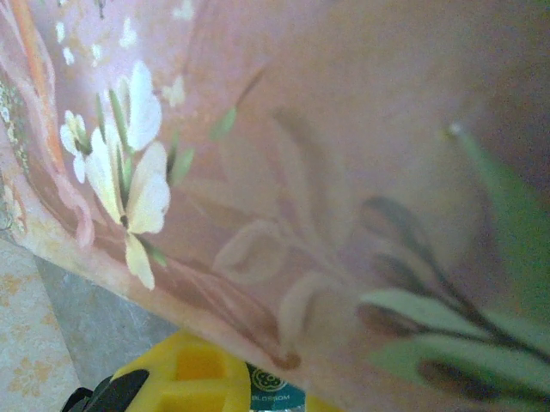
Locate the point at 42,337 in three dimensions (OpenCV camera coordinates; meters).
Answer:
(-0.366, 0.209, 0.515)

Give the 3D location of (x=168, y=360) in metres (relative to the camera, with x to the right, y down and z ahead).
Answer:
(-0.022, 0.031, 0.066)

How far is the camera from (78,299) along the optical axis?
1.198 ft

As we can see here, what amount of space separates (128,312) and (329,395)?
26.8 centimetres

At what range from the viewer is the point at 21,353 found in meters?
0.494

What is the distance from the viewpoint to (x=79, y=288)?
0.354 meters

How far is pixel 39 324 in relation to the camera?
516 mm

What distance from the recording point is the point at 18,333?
0.497m

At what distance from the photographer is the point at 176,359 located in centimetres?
6.6

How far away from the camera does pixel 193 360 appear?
2.64 inches

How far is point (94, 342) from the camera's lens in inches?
14.42

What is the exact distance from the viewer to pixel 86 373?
0.421 meters

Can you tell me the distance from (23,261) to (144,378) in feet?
1.958

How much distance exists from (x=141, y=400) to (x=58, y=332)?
1.979ft

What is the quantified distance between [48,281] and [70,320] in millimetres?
64

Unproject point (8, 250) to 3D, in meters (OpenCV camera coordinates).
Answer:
(-0.415, 0.072, 0.510)
